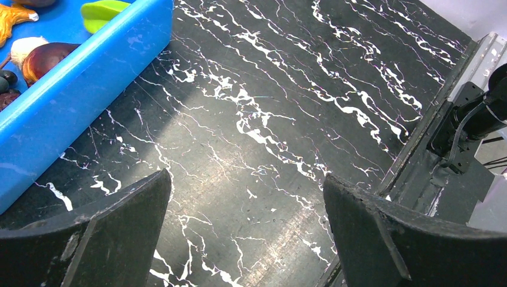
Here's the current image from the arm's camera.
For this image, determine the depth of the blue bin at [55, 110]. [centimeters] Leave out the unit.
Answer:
24.3
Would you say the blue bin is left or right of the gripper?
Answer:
left
